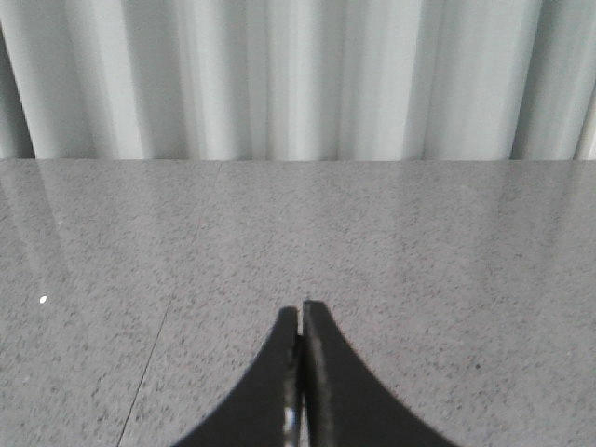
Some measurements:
hey which is further back, pixel (164, 243) or pixel (494, 394)
A) pixel (164, 243)
B) pixel (494, 394)
A
Give me the range from the camera to pixel (284, 269).
A) 44 cm
B) 64 cm
A
From where the camera stands, is pixel (297, 275) or pixel (142, 189) closer?
A) pixel (297, 275)
B) pixel (142, 189)
A
Does pixel (386, 168) lie farther from the camera than pixel (339, 367)?
A) No
B) Yes
B
Distance of pixel (339, 367) relative to pixel (284, 269)?
A) 5 cm
B) 36 cm
C) 18 cm
D) 9 cm
B
